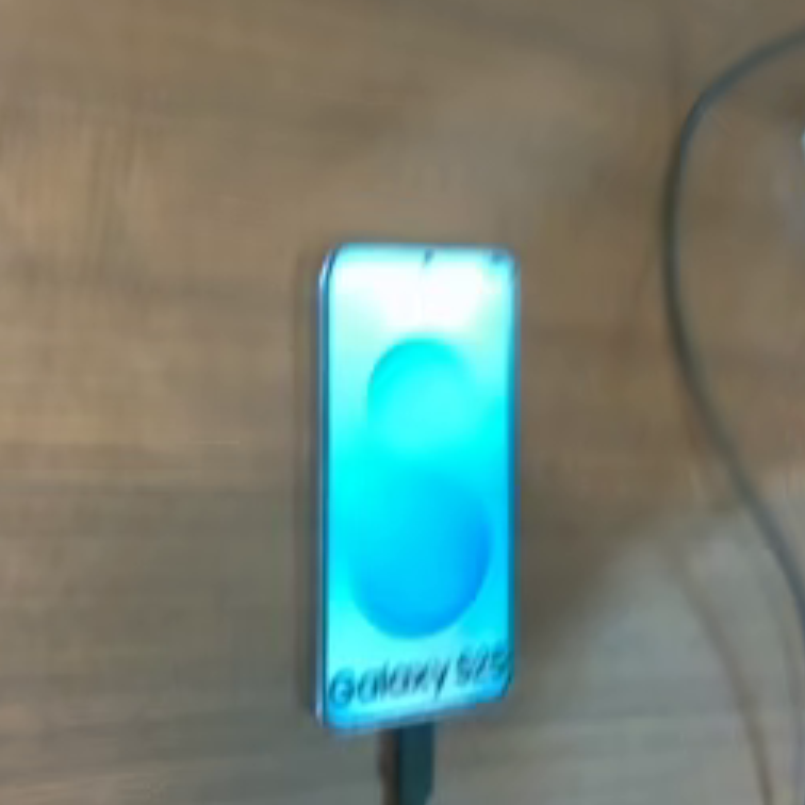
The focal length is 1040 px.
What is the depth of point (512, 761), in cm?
35.0
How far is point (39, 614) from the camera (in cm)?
28.0
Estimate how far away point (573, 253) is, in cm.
37.4
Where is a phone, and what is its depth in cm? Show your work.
Location: (413, 301)
Edge pixels: (416, 247), (416, 720)
Size in pixels = 720 − 247 = 473 px
Real size ≈ 14.9 cm
Distance = focal length × real size / size in pixels = 1040 × 14.9 / 473 = 32.8 cm
